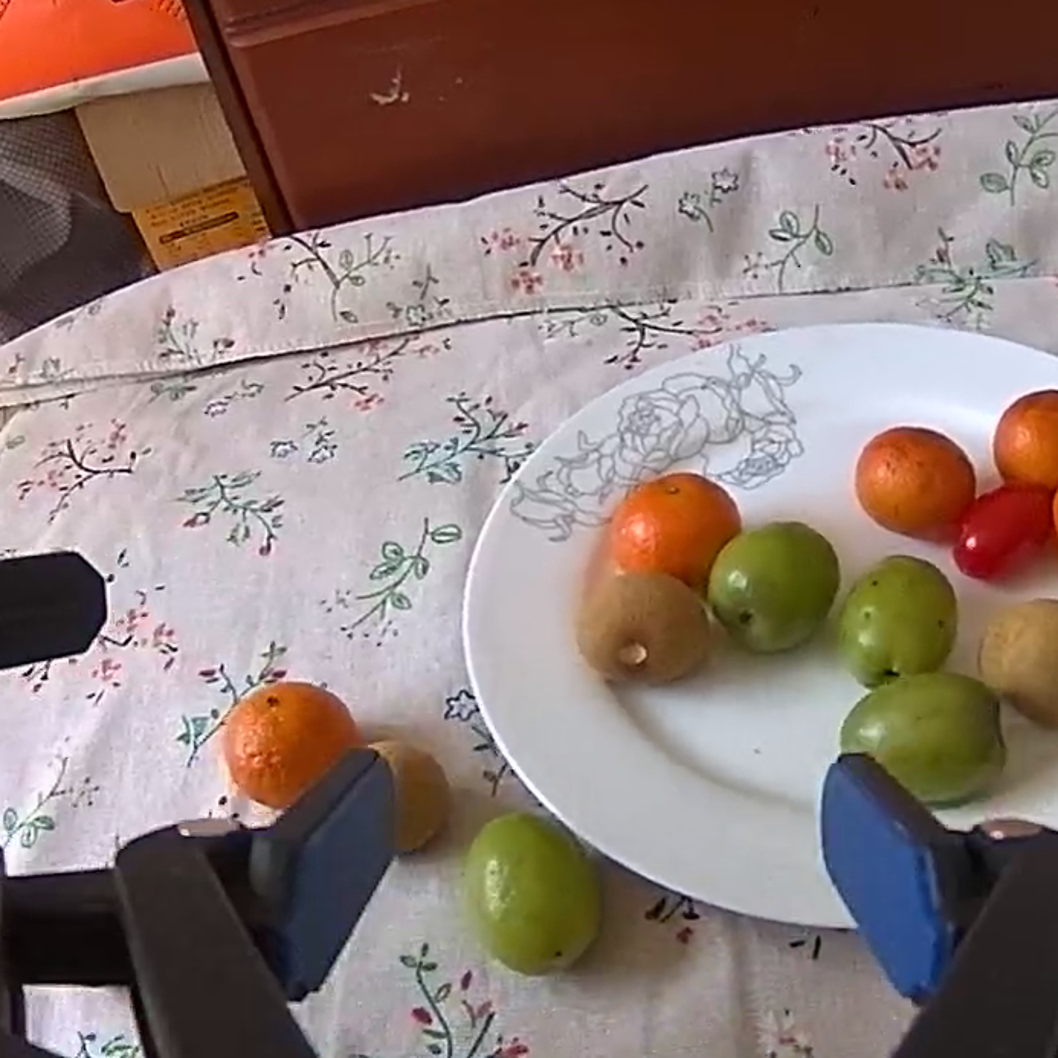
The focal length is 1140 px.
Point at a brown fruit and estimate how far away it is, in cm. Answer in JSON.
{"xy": [638, 622], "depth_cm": 26.2}
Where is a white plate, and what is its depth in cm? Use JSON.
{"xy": [698, 779], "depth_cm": 24.9}
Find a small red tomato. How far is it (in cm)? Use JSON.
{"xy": [1003, 524], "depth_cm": 27.3}
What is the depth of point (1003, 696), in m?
0.24
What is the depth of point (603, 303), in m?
0.41
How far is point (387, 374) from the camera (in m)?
0.41
